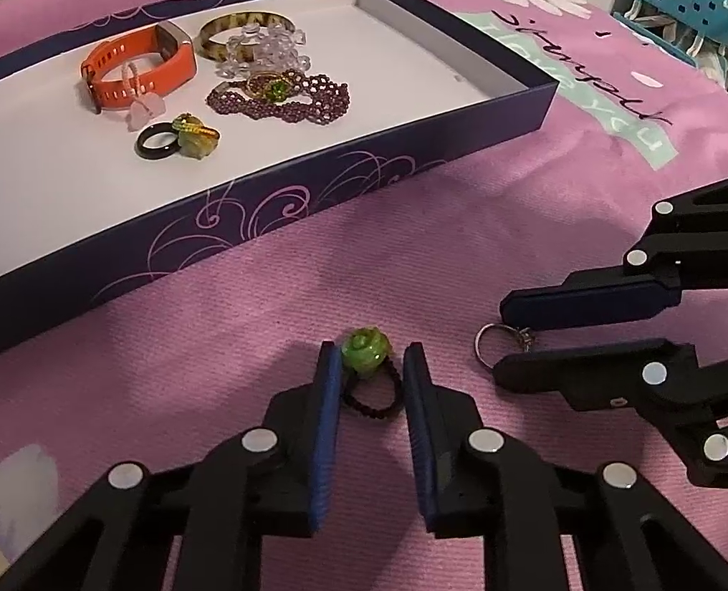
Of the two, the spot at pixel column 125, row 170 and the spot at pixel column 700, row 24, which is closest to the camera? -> the spot at pixel column 125, row 170
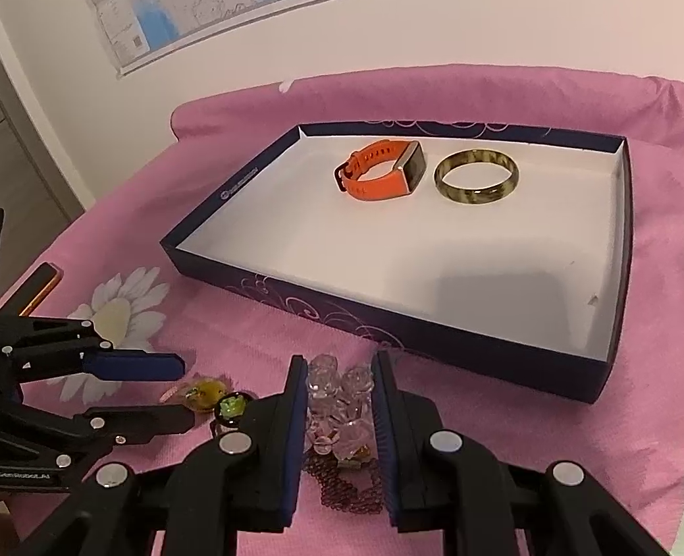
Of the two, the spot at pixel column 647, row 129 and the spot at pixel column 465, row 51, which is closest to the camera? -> the spot at pixel column 647, row 129
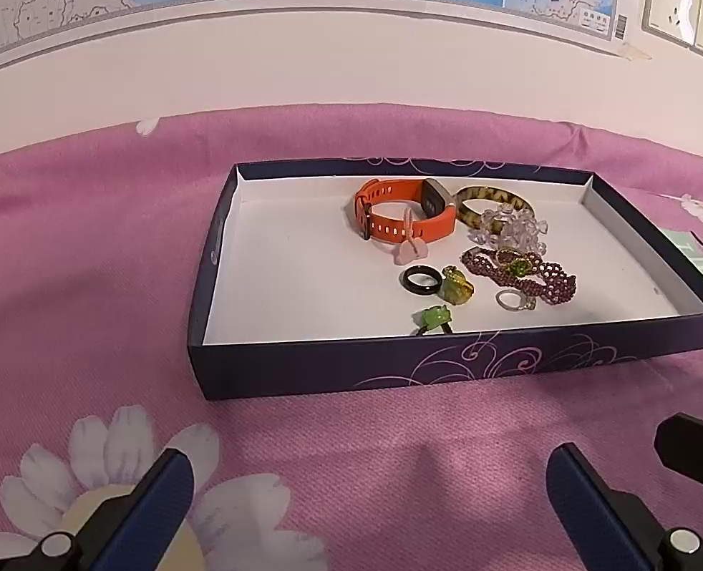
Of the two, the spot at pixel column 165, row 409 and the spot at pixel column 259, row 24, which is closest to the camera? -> the spot at pixel column 165, row 409
